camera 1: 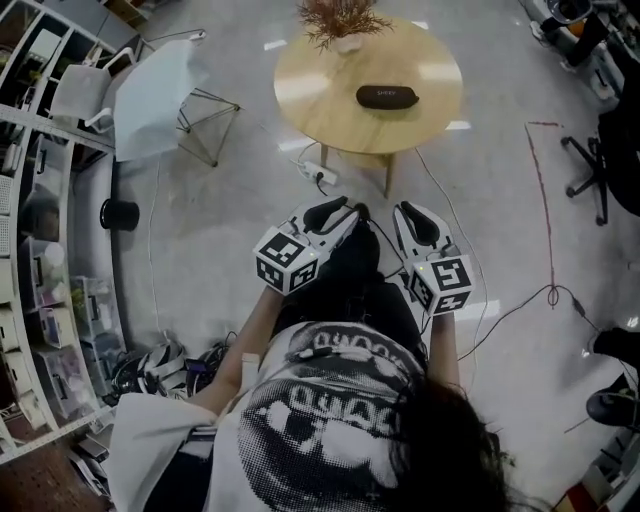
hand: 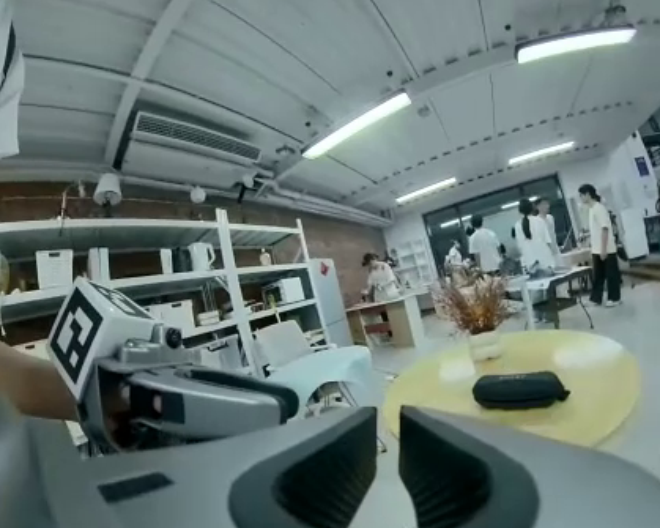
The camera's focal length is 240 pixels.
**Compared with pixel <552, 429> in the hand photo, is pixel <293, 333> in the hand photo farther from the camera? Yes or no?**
yes

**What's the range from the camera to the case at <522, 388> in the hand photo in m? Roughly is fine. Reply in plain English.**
Close to 0.3 metres.

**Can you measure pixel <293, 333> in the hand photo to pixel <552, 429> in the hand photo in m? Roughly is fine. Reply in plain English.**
That's roughly 2.1 metres.

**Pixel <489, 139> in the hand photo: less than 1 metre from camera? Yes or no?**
no

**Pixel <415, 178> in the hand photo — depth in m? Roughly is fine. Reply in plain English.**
The depth is 3.9 metres.

